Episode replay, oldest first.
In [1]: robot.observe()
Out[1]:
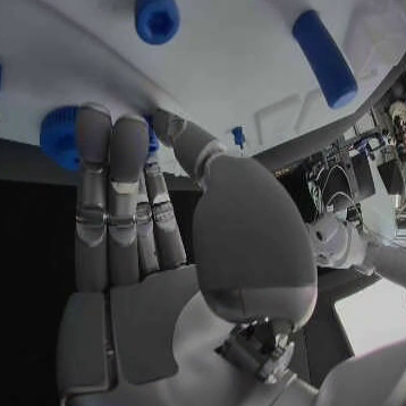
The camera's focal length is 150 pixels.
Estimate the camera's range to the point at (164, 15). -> 2.8 centimetres
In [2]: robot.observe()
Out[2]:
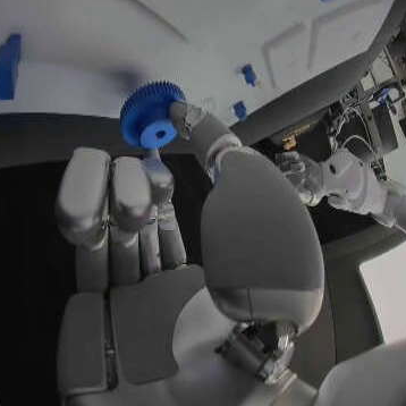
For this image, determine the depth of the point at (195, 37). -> 8.9 centimetres
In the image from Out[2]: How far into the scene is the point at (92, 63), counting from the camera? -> 7.3 centimetres
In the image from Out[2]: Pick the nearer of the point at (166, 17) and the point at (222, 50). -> the point at (166, 17)
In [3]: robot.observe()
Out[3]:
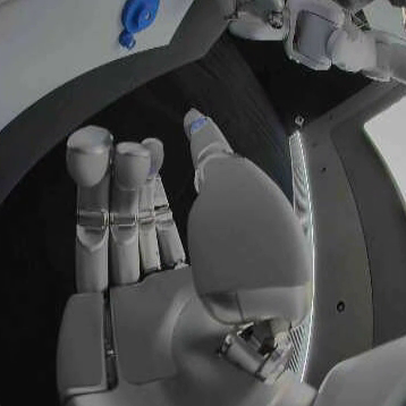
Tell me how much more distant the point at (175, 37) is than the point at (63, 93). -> 14.4 centimetres
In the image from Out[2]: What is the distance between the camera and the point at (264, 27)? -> 9.3 centimetres
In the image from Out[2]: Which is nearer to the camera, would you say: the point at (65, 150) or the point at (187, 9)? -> the point at (187, 9)
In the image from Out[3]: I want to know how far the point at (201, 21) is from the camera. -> 29.6 centimetres
